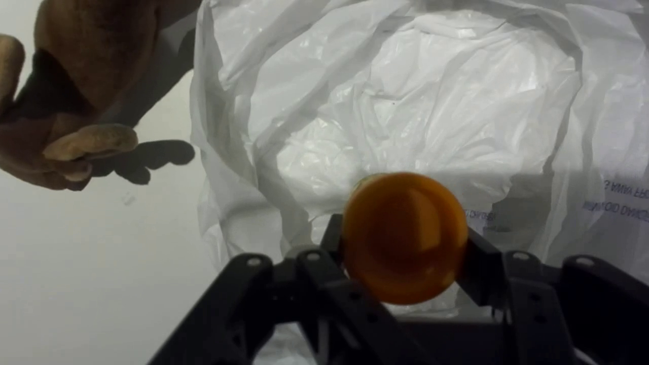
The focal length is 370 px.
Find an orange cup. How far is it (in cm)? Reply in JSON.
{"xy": [404, 219], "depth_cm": 15.1}
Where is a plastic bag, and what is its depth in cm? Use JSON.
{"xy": [478, 93], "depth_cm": 25.6}
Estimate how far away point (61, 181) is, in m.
0.248
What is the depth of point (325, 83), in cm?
22.5
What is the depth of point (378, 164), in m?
0.258
